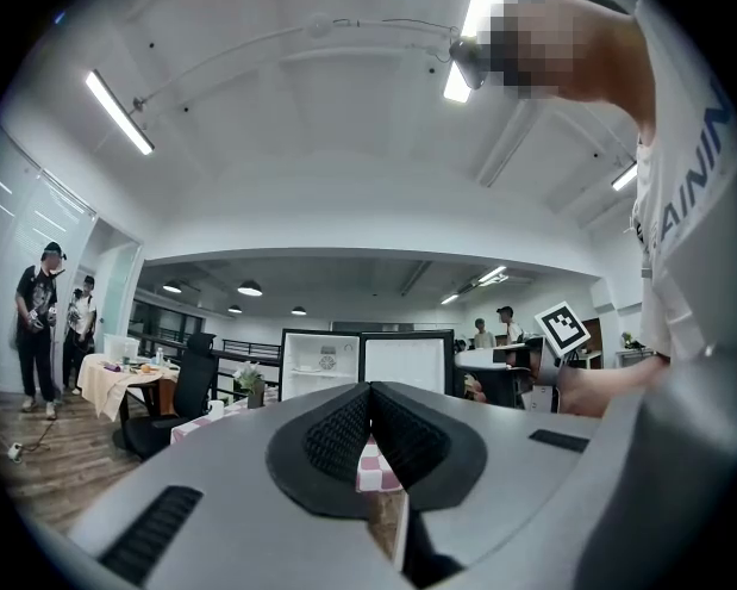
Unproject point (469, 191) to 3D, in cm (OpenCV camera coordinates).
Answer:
(140.7, -145.2, 211.2)

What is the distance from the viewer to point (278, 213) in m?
1.898

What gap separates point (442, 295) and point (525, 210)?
134.42 inches

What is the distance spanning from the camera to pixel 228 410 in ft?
2.374

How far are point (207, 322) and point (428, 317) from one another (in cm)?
719.7

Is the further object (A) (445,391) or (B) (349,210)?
(B) (349,210)

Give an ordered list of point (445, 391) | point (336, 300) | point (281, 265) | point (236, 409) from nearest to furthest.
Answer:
point (445, 391), point (236, 409), point (281, 265), point (336, 300)

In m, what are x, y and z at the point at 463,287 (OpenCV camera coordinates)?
(2.715, -0.207, 4.770)

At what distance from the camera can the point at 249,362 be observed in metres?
0.928

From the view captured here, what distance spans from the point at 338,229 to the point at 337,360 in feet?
4.478

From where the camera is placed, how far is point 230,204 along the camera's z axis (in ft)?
6.482

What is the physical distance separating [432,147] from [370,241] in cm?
168.8

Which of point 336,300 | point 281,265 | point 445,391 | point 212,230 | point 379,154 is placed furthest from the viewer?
point 336,300

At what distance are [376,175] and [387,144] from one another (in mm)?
508

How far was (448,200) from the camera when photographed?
2036mm

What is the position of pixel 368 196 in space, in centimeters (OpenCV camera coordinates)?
(-0.2, -118.3, 199.2)

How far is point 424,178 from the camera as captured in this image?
6.964ft

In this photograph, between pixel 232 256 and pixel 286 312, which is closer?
pixel 232 256

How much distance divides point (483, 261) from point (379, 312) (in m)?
3.448

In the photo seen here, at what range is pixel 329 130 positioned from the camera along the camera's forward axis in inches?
73.35

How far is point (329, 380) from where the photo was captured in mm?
966

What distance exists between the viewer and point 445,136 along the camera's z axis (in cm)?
177.7
